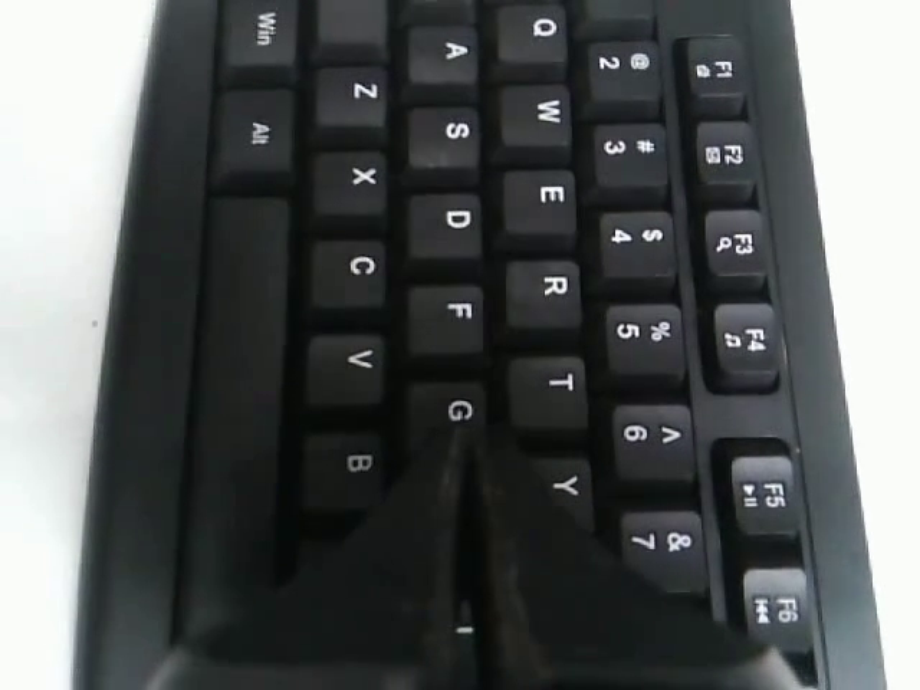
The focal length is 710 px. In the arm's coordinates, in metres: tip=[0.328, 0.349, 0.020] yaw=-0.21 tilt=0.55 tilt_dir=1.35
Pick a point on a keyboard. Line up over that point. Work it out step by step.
Keyboard: at (417, 216)
Where the gripper would land: (466, 510)
Gap right in the picture ≈ -0.011 m
Gap up in the picture ≈ 0.057 m
Picture right, in the arm's axes = (cos(yaw), sin(yaw)) = (cos(-0.21), sin(-0.21)) = (0.978, -0.208)
Picture up, in the arm's axes = (-sin(yaw), cos(yaw)) = (0.208, 0.978)
Move = gap right × picture right + gap up × picture up = -0.011 × (0.978, -0.208) + 0.057 × (0.208, 0.978) = (0.001, 0.058) m
Goal = tip + move = (0.328, 0.349) + (0.001, 0.058) = (0.329, 0.407) m
Length of the move = √(0.001² + 0.058²) = 0.058 m
Lined up before the move (within 0.02 m)? 0.058 ≥ 0.02, so no
